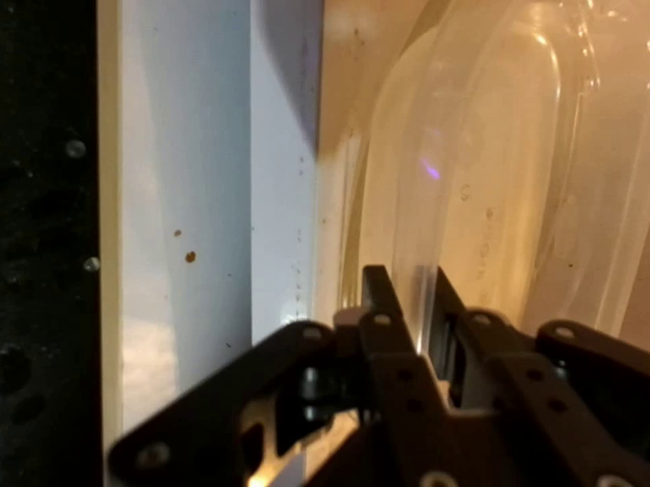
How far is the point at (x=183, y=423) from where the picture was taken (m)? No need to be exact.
0.09 meters or so.
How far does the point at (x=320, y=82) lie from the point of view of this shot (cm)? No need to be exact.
About 17 centimeters from the camera.
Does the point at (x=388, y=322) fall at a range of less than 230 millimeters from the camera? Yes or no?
Yes.
